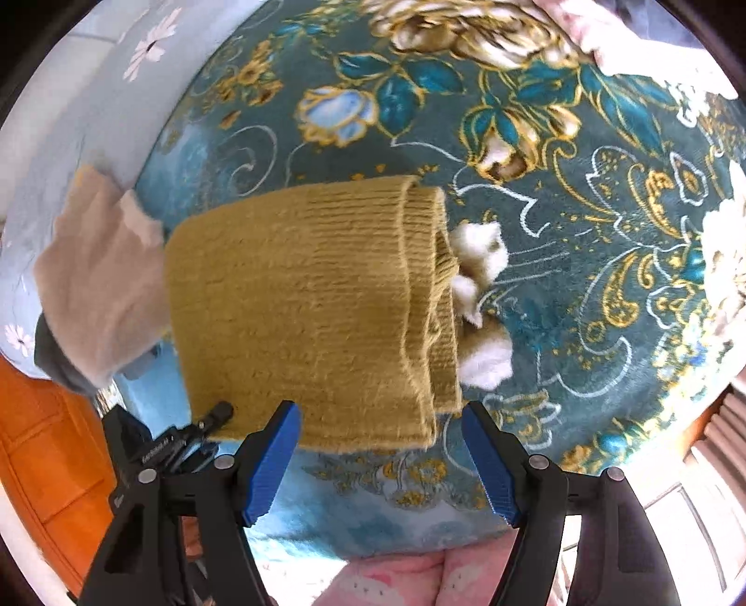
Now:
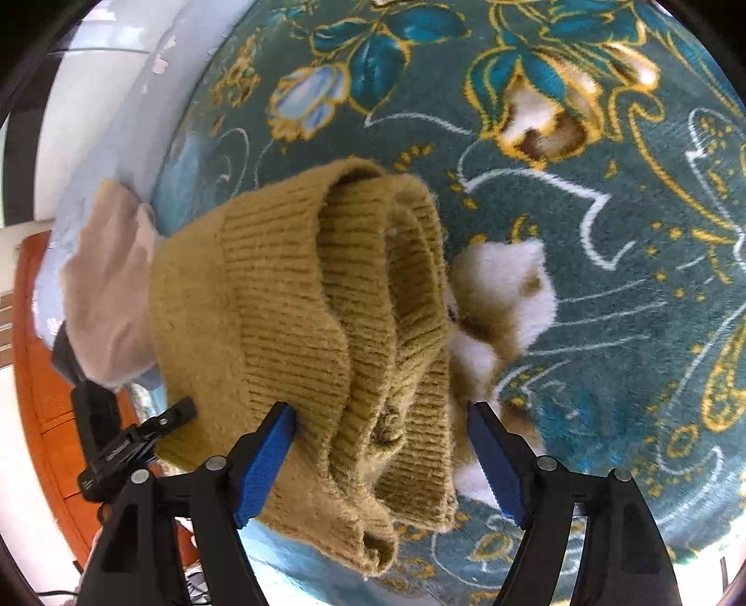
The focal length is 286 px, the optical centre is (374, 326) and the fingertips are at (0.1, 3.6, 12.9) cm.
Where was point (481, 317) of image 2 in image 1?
[466, 264]
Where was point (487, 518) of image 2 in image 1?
[483, 398]
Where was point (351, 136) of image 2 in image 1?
[379, 151]
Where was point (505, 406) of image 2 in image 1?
[484, 316]
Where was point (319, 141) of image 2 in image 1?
[352, 151]
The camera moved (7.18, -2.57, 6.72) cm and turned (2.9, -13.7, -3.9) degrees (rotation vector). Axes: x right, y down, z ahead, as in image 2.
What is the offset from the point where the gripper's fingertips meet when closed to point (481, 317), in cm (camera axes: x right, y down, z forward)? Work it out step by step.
In image 1: (466, 264)
Lens distortion: too large to triangulate
Depth by eye ≈ 10.9 cm
Right of the camera ≈ 4.3 cm
Down from the camera ≈ -0.4 cm
Offset = (right, down, depth) − fingertips = (4.3, -0.4, 10.9) − (0.1, 3.6, 12.9) = (4.2, -4.0, -2.0) cm
If I closed now, would that point be between the fingertips? no
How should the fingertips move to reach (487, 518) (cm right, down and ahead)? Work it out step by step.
In image 1: (483, 398)
Lens distortion: too large to triangulate
Depth by eye ≈ 12.2 cm
Right of the camera ≈ 6.3 cm
Down from the camera ≈ 10.5 cm
Offset = (right, down, depth) − fingertips = (6.3, 10.5, 12.2) − (0.1, 3.6, 12.9) = (6.2, 6.9, -0.7) cm
If I closed now, would that point be between the fingertips? no
